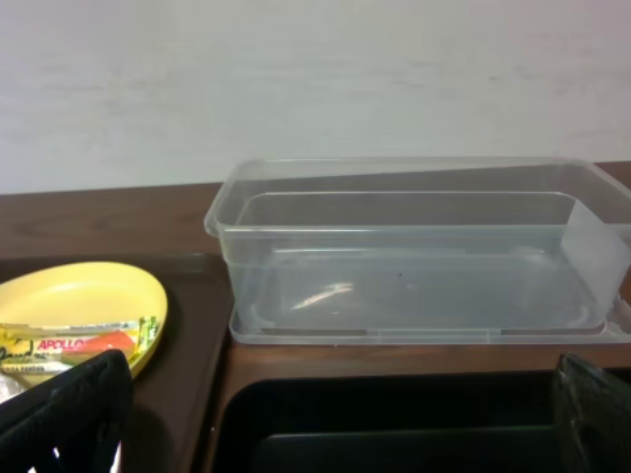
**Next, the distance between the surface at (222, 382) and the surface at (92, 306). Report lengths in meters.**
Approximately 0.152 m.

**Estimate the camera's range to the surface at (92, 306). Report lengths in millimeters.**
It's 378 mm away.

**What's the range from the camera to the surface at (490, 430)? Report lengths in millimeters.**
Close to 258 mm.

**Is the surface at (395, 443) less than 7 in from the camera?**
No

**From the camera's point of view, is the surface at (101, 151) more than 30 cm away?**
Yes

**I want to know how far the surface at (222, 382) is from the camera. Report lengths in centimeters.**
Looks like 30.7 cm.

